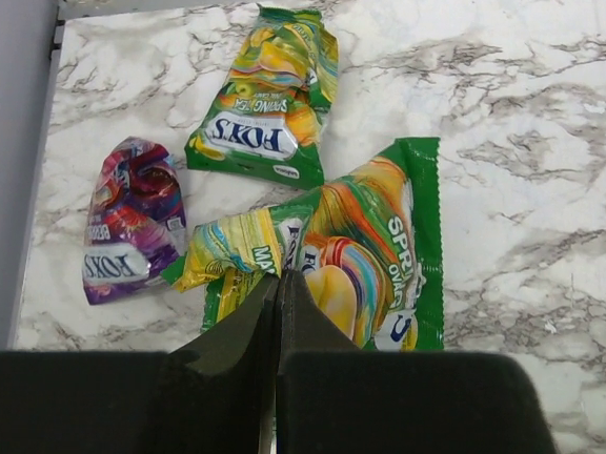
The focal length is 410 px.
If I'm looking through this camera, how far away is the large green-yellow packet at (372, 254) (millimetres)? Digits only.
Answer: 172
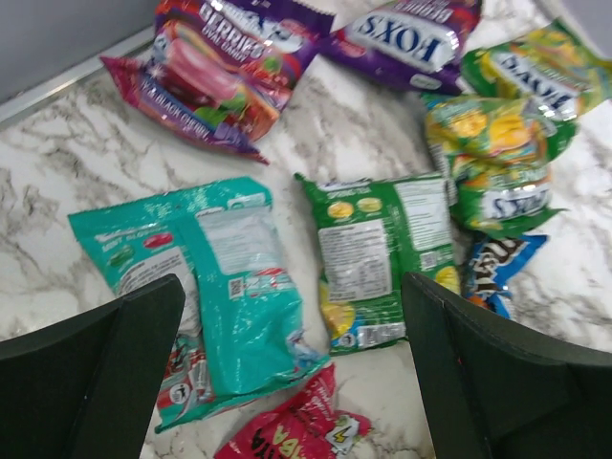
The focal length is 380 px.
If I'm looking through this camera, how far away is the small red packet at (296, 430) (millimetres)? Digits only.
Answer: 247
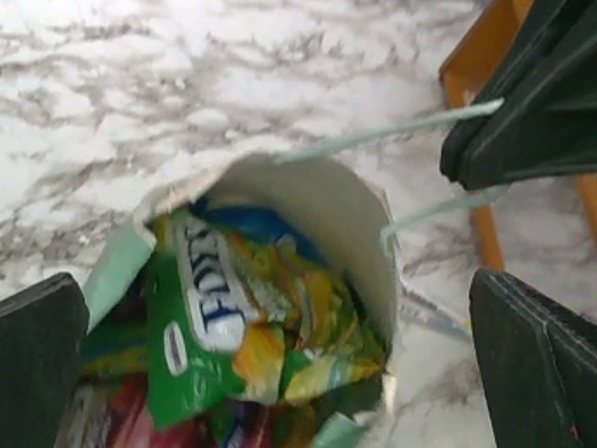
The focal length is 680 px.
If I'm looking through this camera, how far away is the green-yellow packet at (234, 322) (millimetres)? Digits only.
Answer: 317
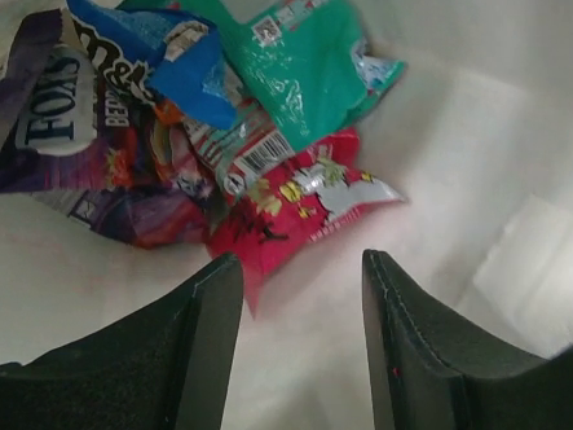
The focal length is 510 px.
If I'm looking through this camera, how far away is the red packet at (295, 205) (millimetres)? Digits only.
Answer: 224
